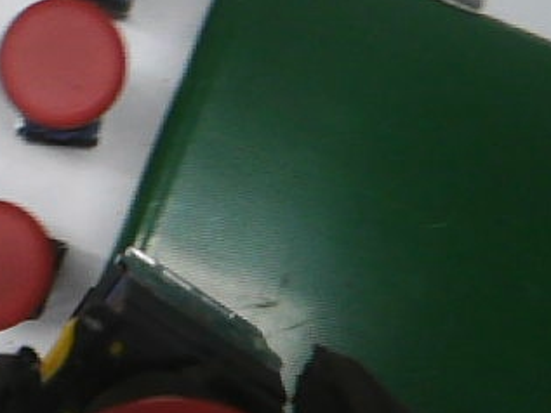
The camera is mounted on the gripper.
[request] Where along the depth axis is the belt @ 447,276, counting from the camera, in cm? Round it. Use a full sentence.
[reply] The camera sees the belt @ 447,276 at a depth of 27cm.
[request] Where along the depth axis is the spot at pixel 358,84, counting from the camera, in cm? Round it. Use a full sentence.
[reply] The camera sees the spot at pixel 358,84 at a depth of 27cm.
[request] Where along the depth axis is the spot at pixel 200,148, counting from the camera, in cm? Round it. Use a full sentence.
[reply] The camera sees the spot at pixel 200,148 at a depth of 26cm.
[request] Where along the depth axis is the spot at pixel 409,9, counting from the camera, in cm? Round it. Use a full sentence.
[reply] The camera sees the spot at pixel 409,9 at a depth of 27cm.
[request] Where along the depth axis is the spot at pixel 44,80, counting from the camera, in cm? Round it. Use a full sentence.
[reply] The camera sees the spot at pixel 44,80 at a depth of 24cm.
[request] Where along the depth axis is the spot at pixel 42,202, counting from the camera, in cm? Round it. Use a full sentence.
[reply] The camera sees the spot at pixel 42,202 at a depth of 31cm.
